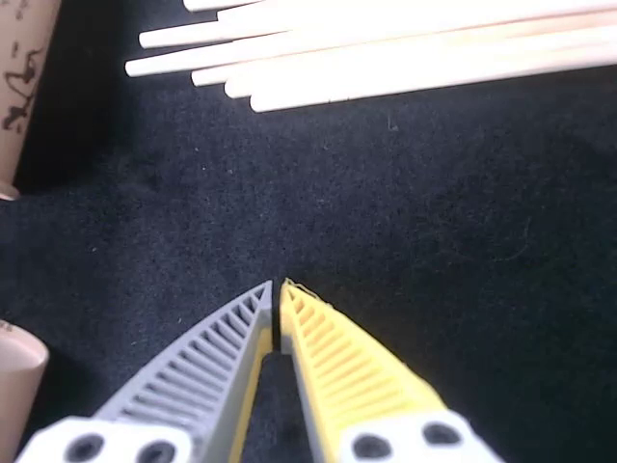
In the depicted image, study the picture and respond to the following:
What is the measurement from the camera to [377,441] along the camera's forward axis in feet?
0.24

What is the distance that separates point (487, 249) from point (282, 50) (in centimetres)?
8.7

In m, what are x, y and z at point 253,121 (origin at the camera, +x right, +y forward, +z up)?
(-0.014, 0.141, 0.034)

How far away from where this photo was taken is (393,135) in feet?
0.44

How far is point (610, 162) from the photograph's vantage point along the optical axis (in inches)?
5.01

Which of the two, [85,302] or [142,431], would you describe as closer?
[142,431]

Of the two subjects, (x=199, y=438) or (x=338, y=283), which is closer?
(x=199, y=438)

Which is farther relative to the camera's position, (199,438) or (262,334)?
(262,334)

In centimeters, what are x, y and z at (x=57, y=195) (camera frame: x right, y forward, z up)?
(-8.0, 14.7, 1.0)

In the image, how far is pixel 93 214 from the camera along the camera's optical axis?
0.14 metres

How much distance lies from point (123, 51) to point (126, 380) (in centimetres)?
10.7

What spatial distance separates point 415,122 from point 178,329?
98 mm

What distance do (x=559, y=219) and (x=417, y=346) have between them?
0.181 ft

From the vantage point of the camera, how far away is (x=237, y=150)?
14.1 centimetres

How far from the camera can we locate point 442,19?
133 millimetres

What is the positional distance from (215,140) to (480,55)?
85mm

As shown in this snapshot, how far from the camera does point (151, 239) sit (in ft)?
0.47

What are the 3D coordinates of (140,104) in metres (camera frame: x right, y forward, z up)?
(-0.052, 0.145, 0.040)

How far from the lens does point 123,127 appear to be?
14.5 cm

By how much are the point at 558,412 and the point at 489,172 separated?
71 mm

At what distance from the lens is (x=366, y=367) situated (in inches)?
3.68
